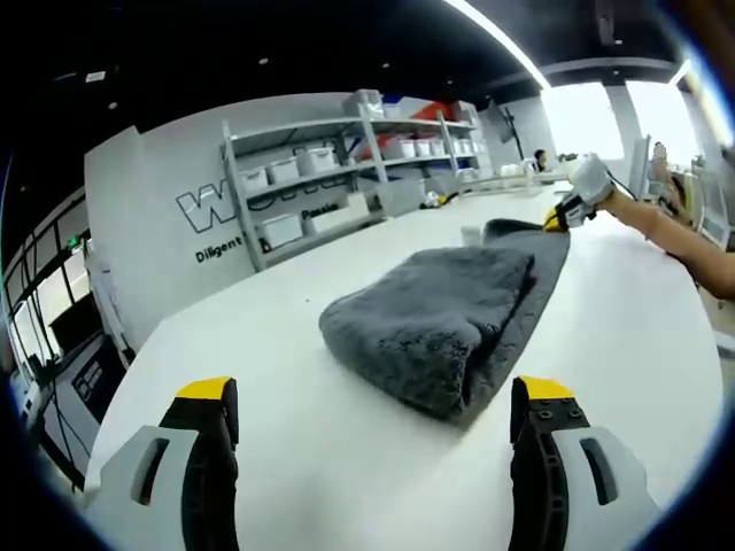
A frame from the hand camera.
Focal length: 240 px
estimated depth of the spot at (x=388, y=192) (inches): 92.7
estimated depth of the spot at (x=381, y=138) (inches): 129.7
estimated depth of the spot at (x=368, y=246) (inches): 30.5
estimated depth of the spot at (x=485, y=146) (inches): 174.5
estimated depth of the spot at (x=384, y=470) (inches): 4.6
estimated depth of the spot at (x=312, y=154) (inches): 82.8
